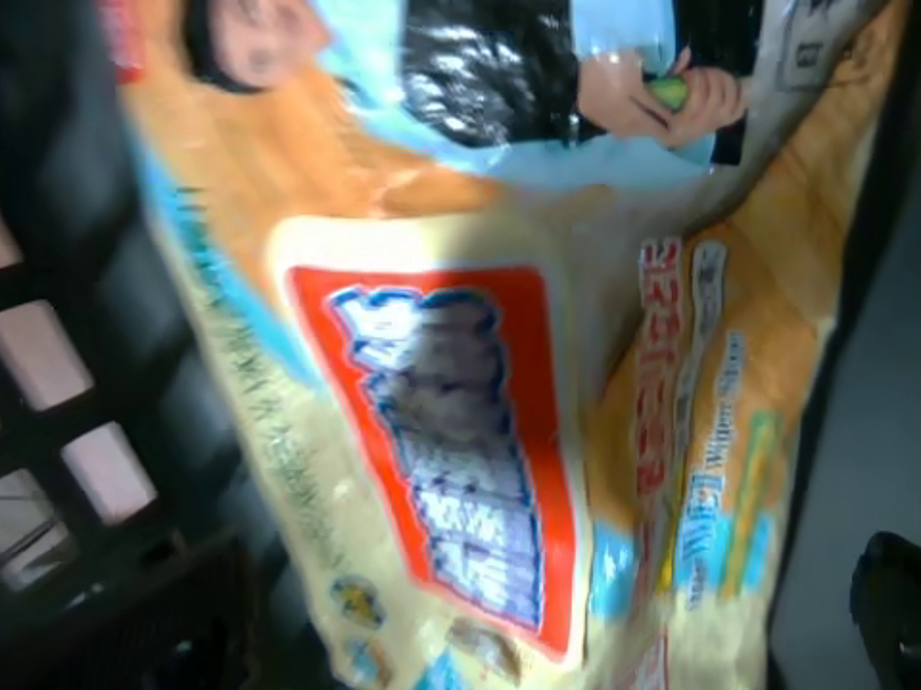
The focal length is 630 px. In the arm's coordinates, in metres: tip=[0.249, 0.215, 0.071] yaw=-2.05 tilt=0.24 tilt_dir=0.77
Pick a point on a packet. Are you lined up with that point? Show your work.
Packet: pixel (490, 386)
Where the gripper would land: (564, 509)
Offset right in the image ≈ -0.012 m
Offset up in the image ≈ 0.024 m
Image right, in the arm's axes = (cos(yaw), sin(yaw)) = (cos(-2.05), sin(-2.05)) = (-0.461, -0.887)
Image up, in the arm's axes = (-sin(yaw), cos(yaw)) = (0.887, -0.461)
Move = offset right * image right + offset up * image up = -0.012 * (-0.461, -0.887) + 0.024 * (0.887, -0.461) = (0.027, 0.000) m
New position = tip + move = (0.249, 0.215) + (0.027, 0.000) = (0.276, 0.215) m
Distance to move = sqrt(0.027^2 + 0.000^2) = 0.027 m
Lined up (within 0.02 m)? 0.027 >= 0.02, so no
